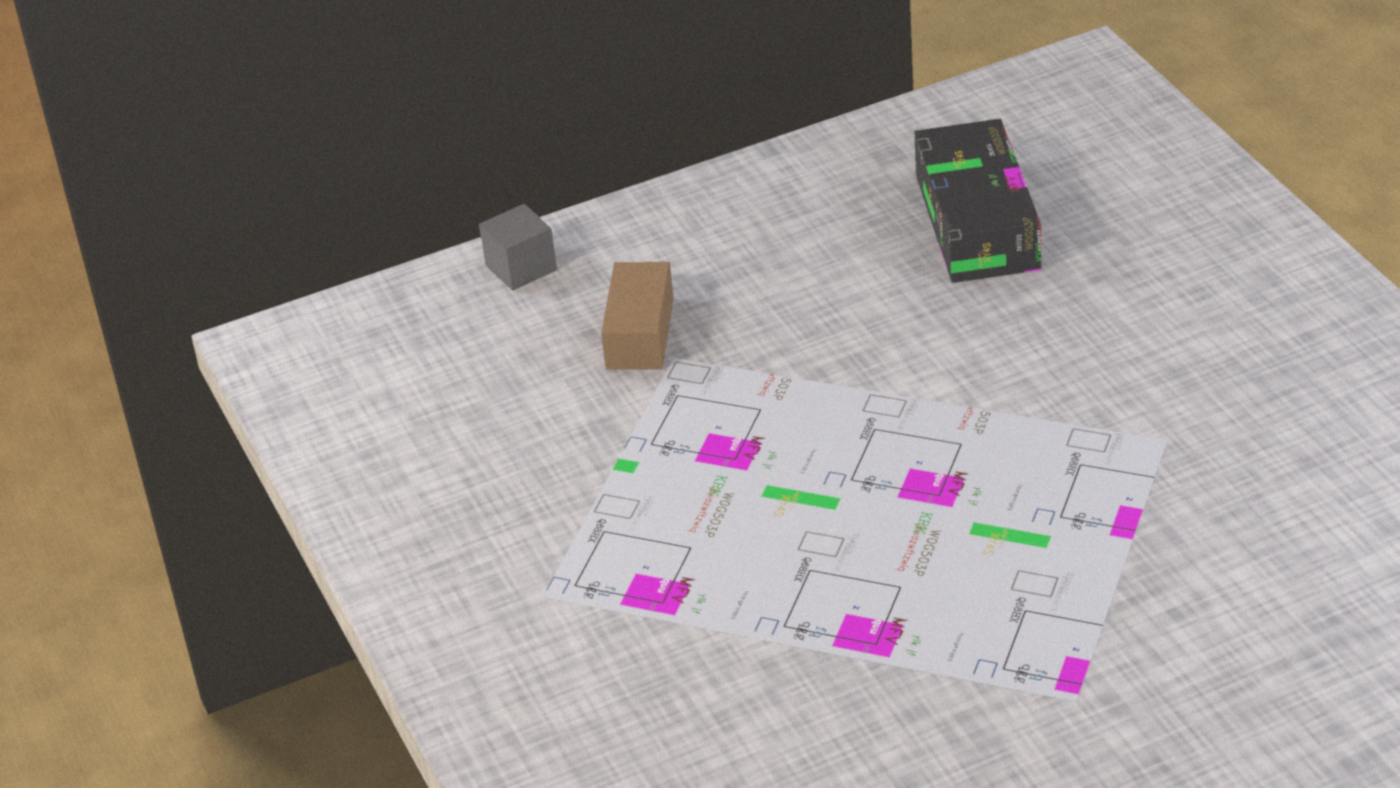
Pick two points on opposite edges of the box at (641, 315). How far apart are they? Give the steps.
Physical span ≈ 3.9 cm
Opposite edges: (605, 310), (669, 320)
Span in the image = sqrt((669 - 605)^2 + (320 - 310)^2) = 65 px
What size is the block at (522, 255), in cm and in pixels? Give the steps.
Physical span ≈ 4.6 cm
Opposite edges: (503, 213), (533, 280)
Span in the image = sqrt((533 - 503)^2 + (280 - 213)^2) = 73 px
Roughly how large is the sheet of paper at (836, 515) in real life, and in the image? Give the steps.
Physical span ≈ 29.6 cm
Opposite edges: (611, 471), (1121, 571)
Span in the image = sqrt((1121 - 611)^2 + (571 - 471)^2) = 520 px
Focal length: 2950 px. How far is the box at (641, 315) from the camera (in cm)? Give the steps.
Distance = focal length * physical span / span in the image = 2950 * 3.9 / 65 = 177.0 cm
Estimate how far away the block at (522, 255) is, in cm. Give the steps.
Distance = focal length * physical span / span in the image = 2950 * 4.6 / 73 = 185.9 cm
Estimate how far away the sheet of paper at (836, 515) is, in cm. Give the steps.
Distance = focal length * physical span / span in the image = 2950 * 29.6 / 520 = 167.9 cm
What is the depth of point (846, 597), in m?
1.585
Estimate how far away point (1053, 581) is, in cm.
158.2
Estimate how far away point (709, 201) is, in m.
1.868
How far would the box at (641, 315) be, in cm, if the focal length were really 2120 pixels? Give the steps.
Distance = focal length * physical span / span in the image = 2120 * 3.9 / 65 = 127.2 cm
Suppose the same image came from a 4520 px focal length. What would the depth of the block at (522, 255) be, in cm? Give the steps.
Distance = focal length * physical span / span in the image = 4520 * 4.6 / 73 = 284.8 cm
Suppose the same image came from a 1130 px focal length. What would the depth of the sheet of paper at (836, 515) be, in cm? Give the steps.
Distance = focal length * physical span / span in the image = 1130 * 29.6 / 520 = 64.3 cm
